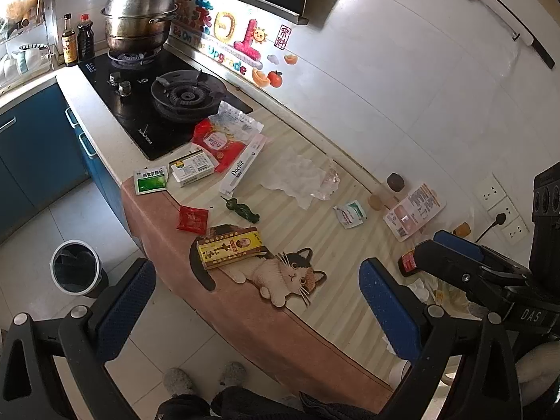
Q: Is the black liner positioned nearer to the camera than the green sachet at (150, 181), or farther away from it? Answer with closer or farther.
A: farther
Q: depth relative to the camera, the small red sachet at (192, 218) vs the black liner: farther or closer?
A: closer
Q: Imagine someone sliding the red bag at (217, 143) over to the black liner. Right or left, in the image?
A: left
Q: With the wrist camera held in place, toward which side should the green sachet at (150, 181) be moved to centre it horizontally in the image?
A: right
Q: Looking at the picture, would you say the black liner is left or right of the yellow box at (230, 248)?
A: left
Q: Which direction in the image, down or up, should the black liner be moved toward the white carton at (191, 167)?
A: up
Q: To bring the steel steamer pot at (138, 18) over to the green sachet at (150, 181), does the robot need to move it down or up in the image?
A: down
